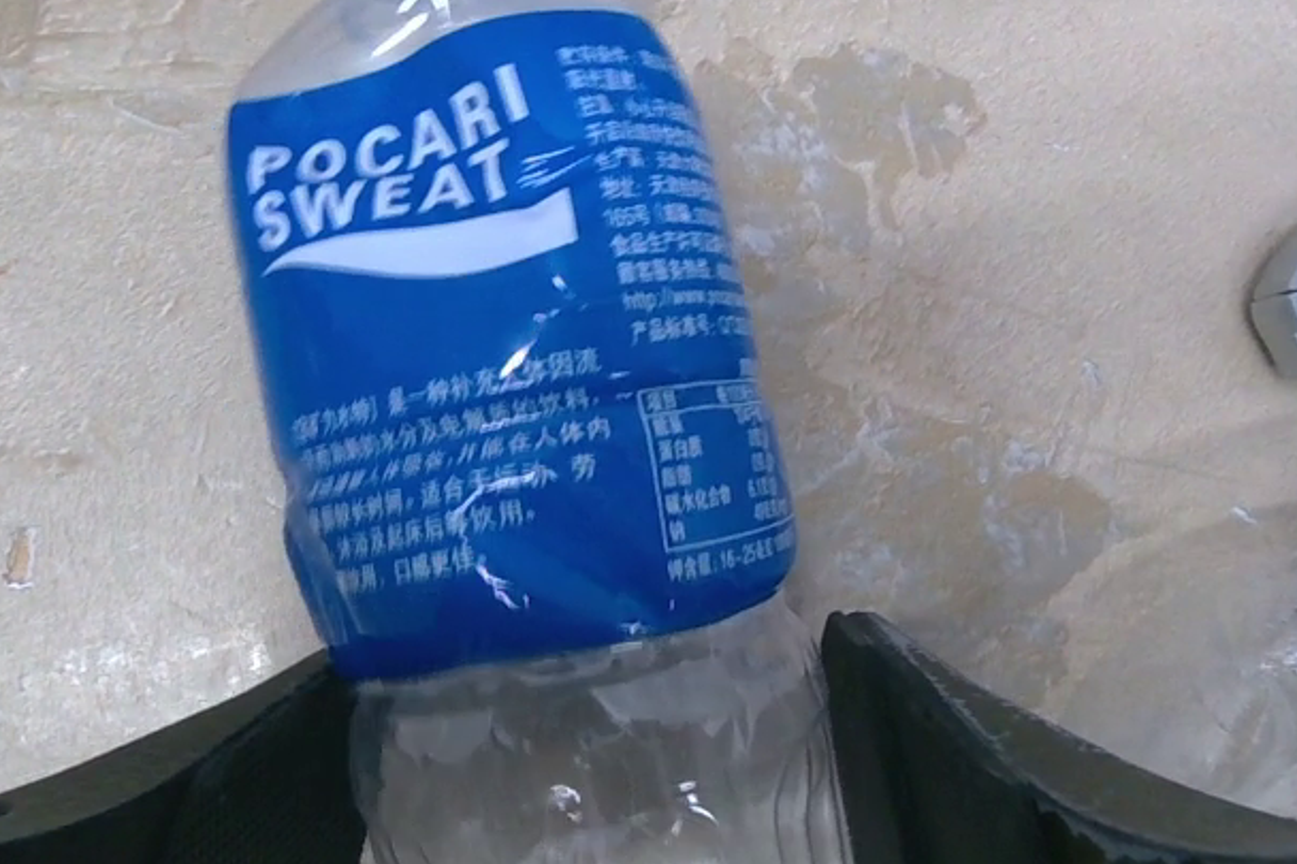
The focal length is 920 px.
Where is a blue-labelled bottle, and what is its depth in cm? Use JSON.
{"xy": [542, 530], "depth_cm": 9.9}
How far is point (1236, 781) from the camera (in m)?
0.135
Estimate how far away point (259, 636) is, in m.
0.149
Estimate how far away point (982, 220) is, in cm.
17.7
